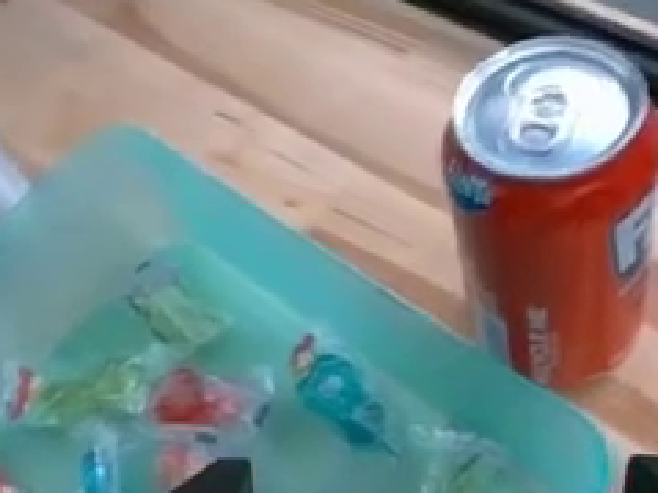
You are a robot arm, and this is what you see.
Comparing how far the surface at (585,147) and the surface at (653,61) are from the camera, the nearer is the surface at (585,147).
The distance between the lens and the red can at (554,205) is 250 mm.
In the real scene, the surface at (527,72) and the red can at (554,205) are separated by 45 mm, point to point.
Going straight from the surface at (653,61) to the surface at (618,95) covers 163 mm.
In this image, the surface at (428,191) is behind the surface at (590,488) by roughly 144 mm.
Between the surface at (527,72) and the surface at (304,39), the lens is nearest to the surface at (527,72).
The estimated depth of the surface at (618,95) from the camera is 259 mm.
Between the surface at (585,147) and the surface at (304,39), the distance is 265 mm.
